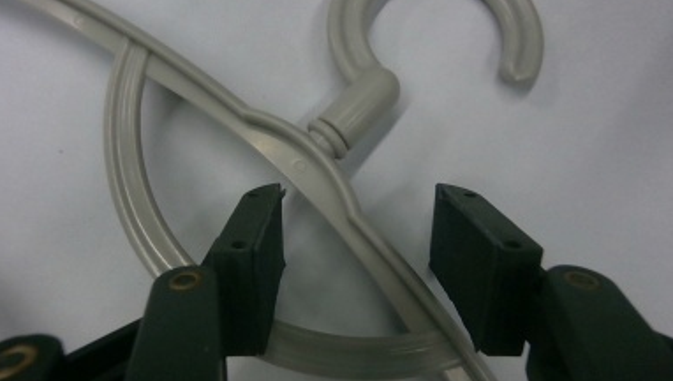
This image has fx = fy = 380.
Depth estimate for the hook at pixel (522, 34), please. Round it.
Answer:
5 in
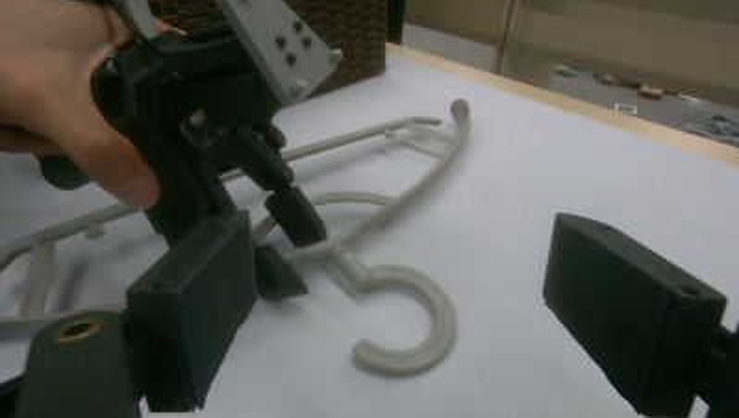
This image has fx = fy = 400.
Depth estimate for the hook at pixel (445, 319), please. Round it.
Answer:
9 in
